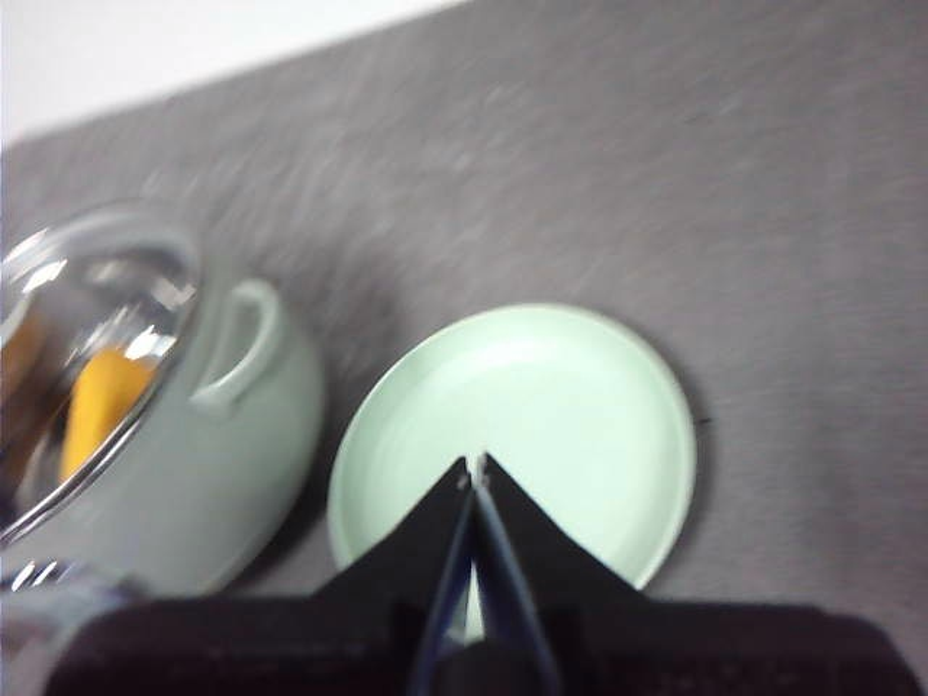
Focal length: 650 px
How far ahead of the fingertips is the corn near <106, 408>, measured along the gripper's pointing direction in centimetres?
24.2 centimetres
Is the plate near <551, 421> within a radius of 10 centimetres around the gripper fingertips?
no
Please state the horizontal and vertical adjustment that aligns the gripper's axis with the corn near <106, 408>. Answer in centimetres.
left: 22.2 centimetres, then down: 10.6 centimetres
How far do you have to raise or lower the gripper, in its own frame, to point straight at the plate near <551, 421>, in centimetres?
down: 10.4 centimetres
